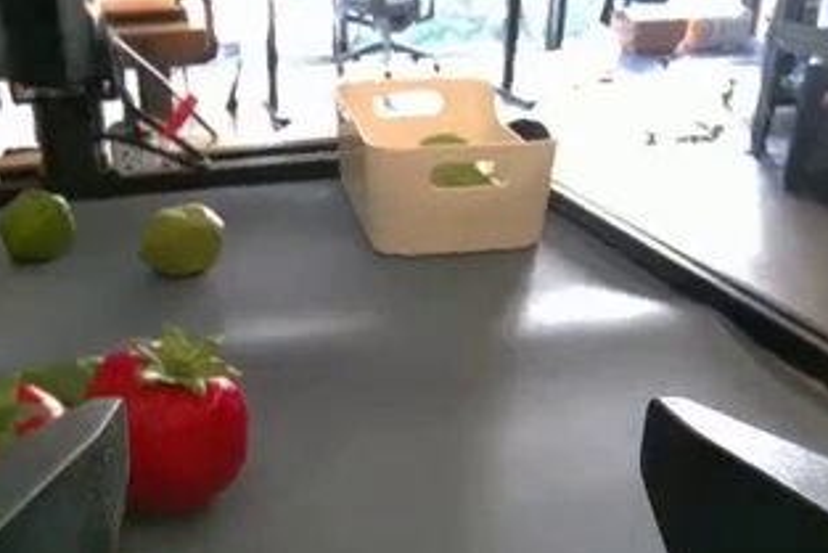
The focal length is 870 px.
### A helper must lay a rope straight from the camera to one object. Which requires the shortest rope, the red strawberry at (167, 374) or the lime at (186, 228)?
the red strawberry

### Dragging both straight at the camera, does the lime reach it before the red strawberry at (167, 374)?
no

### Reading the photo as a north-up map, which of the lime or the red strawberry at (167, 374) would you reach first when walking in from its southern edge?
the red strawberry

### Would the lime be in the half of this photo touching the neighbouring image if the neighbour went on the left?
yes

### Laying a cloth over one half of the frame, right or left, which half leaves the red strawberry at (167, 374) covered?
left

